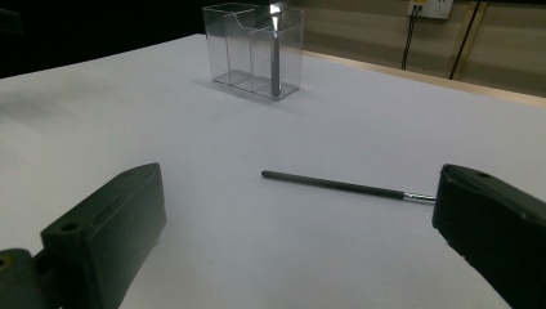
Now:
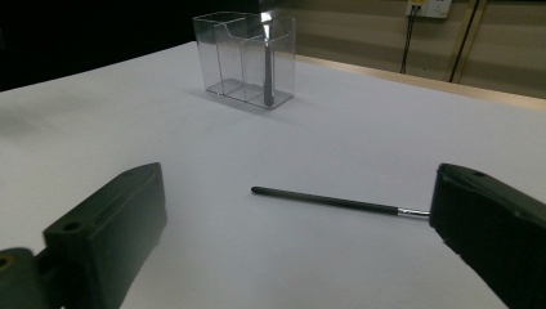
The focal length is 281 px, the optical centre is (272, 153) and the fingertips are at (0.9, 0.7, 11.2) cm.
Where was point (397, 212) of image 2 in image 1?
[403, 197]
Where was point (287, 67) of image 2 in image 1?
[295, 59]
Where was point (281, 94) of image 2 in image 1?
[287, 86]
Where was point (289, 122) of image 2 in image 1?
[295, 112]
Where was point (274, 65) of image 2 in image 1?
[282, 56]
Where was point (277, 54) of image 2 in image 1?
[285, 46]
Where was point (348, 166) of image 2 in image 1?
[354, 154]
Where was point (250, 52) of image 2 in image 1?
[259, 42]
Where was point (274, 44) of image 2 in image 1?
[283, 35]
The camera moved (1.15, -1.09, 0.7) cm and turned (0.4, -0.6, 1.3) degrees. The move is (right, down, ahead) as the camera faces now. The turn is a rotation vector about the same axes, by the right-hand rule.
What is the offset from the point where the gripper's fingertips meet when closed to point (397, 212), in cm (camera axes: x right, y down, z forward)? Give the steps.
Same point in image 1: (403, 197)
Lens distortion: small
Corrected for the turn = (403, 197) rotated by (-0.4, 0.6, -1.3) degrees = (408, 196)
Disparity in y = 196 - 212 = -16 px
Pixels from centre = 196 - 153 = 43 px
Depth = (focal length * move down - pixels from centre * move ahead) / disparity = (281 * (-1.09) - 43 * 0.7) / (-16) = (-306.29 - 30.1) / (-16) = -336.39 / (-16) = 21.0 cm
Right of the camera = (x - centre x) * depth / focal length = (397 - 272) * 21.0 / 281 = 9.3 cm
Down from the camera = (y - centre y) * depth / focal length = (212 - 153) * 21.0 / 281 = 4.4 cm
Offset = (right, down, depth) - fingertips = (9.3, 4.4, 21.0) - (0.9, 0.7, 11.2) = (8.4, 3.7, 9.8) cm
Between the fingers? no
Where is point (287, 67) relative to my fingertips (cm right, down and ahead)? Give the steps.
Same point in image 1: (295, 59)
Lens distortion: small
Corrected for the turn = (295, 59) rotated by (-0.4, 0.6, -1.3) degrees = (296, 61)
Disparity in x = 296 - 287 = 9 px, too small to triangulate
Depth: about 35.2 cm
Right of the camera = (x - centre x) * depth / focal length = (287 - 272) * 35.2 / 281 = 1.9 cm
Down from the camera = (y - centre y) * depth / focal length = (67 - 153) * 35.2 / 281 = -10.8 cm
Offset = (right, down, depth) - fingertips = (1.9, -10.8, 35.2) - (0.9, 0.7, 11.2) = (1.0, -11.5, 24.0) cm
Between the fingers? no
